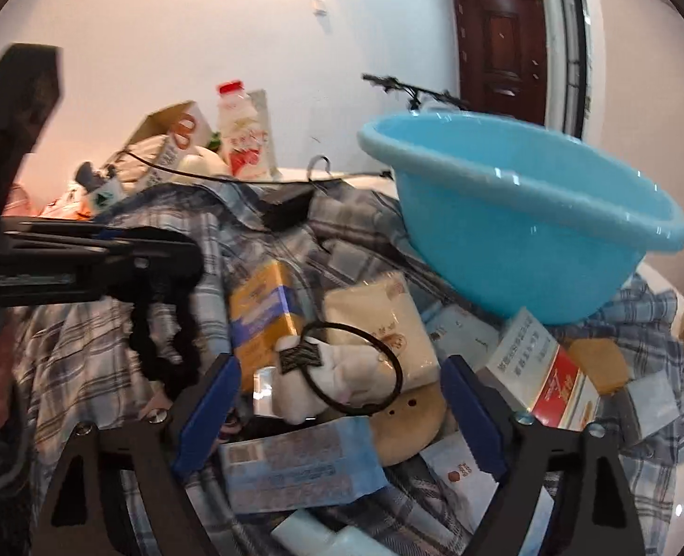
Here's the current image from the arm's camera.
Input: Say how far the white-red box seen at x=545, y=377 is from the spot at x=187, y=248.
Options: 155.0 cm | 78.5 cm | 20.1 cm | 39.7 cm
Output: 20.1 cm
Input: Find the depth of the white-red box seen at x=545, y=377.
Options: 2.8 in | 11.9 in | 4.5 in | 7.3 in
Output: 4.5 in
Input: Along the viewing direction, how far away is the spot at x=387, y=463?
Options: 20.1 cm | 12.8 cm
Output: 12.8 cm
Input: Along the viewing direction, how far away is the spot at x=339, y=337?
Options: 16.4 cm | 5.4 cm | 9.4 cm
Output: 16.4 cm
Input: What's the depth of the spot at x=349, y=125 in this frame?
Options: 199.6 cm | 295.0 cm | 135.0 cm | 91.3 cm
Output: 135.0 cm
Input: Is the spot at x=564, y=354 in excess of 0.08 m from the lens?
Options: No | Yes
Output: Yes
